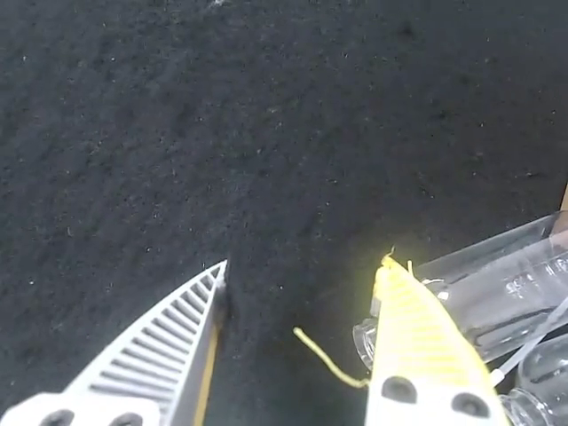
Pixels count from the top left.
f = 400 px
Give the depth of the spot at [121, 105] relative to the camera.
Its depth is about 210 millimetres.

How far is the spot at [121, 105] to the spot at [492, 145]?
~201 millimetres

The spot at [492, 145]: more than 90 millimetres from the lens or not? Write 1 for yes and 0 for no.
1

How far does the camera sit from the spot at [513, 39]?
262 millimetres or so.

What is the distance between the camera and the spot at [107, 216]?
Looks like 184 millimetres.

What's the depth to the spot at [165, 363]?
About 88 millimetres.

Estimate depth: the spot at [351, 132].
I'd say 217 millimetres.

